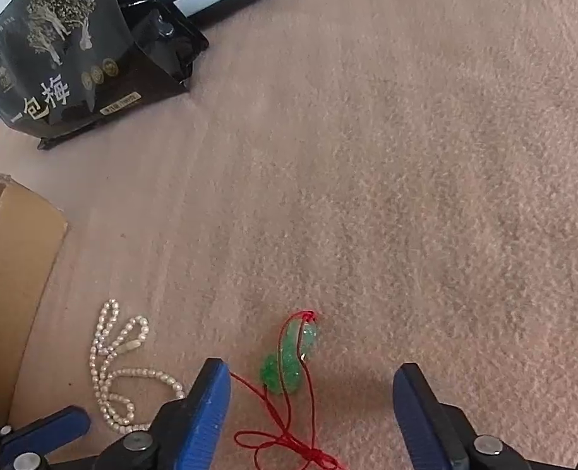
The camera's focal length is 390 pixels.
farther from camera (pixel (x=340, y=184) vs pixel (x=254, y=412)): pixel (x=340, y=184)
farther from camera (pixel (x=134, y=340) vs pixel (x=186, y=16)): pixel (x=186, y=16)
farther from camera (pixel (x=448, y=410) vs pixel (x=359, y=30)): pixel (x=359, y=30)
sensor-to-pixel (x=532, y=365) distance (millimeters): 106
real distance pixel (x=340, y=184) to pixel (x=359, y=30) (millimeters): 123
